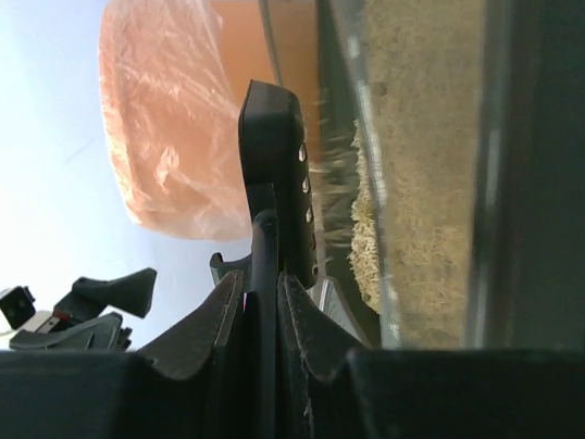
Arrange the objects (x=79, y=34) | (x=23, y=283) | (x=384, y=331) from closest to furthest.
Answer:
(x=384, y=331) → (x=79, y=34) → (x=23, y=283)

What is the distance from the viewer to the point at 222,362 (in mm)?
73

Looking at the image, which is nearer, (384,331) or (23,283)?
(384,331)

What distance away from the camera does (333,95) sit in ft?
1.211

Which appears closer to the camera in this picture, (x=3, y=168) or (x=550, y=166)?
(x=550, y=166)

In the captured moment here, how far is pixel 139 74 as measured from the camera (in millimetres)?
347

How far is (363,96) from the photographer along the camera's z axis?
0.143 meters

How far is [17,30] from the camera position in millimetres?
673

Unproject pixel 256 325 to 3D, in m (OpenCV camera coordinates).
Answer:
(-0.010, 0.029, 0.115)

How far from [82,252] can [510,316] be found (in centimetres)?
81.3

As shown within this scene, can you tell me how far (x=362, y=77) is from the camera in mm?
142

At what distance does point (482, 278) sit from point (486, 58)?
6.9cm

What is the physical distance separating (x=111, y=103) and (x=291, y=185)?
237mm

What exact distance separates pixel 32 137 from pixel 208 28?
1.783 ft

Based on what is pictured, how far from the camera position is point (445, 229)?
0.486 feet

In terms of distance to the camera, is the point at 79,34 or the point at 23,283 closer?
the point at 79,34

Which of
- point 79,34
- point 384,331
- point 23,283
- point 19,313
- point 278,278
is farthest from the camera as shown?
point 23,283

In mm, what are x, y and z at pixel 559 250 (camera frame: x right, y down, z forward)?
(94, 11, 155)

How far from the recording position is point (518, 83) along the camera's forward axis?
4.95 inches

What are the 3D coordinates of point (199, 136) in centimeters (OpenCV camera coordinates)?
(-8.0, -7.1, 36.5)

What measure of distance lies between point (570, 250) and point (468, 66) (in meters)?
0.077

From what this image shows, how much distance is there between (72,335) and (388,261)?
38.2 cm

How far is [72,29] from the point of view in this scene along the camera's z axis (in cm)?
68.5
